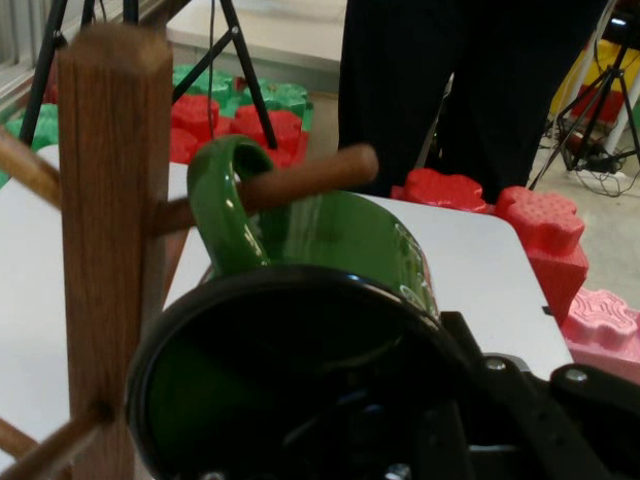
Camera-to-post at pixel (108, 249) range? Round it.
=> about 17 centimetres
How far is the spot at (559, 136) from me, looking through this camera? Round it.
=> about 274 centimetres
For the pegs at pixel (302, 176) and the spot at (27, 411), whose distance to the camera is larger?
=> the spot at (27, 411)
